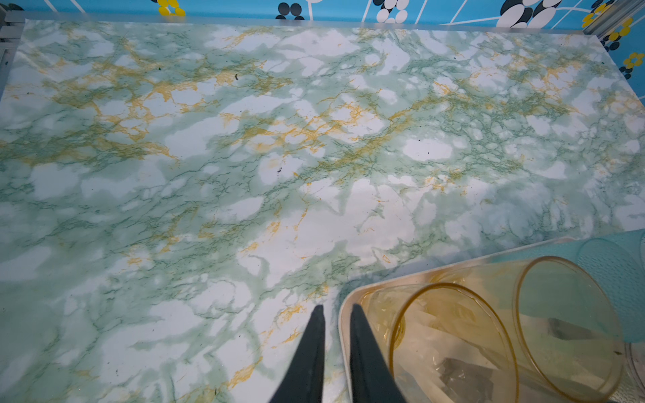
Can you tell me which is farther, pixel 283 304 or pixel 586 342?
pixel 283 304

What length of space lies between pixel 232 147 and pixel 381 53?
30.6 cm

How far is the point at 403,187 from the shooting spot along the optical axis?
0.33 metres

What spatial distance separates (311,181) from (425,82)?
27.7cm

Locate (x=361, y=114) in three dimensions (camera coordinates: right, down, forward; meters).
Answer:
(0.046, -0.112, 0.363)

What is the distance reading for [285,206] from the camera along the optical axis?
11.69 inches

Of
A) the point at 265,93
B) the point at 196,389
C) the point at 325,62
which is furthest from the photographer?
the point at 325,62

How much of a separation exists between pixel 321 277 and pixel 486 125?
372mm

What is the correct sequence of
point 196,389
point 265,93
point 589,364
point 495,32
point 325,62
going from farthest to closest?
point 495,32, point 325,62, point 265,93, point 196,389, point 589,364

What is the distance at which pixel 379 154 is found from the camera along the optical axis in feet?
1.13

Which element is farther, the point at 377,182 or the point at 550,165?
the point at 550,165

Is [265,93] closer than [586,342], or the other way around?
[586,342]

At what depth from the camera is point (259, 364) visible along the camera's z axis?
0.24 meters

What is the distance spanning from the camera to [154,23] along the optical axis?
1.149 feet

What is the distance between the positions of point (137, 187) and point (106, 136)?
80mm

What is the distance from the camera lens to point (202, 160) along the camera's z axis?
29.7cm

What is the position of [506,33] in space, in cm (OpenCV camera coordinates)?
(38.6, -32.6, 50.3)

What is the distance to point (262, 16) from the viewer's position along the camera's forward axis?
41.1 centimetres

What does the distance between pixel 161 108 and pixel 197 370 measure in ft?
0.99

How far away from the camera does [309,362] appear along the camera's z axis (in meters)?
0.07

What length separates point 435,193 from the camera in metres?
0.34

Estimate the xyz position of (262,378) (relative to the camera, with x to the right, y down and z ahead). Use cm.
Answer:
(-7.4, 18.6, 23.6)

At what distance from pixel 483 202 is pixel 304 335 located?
1.192 ft
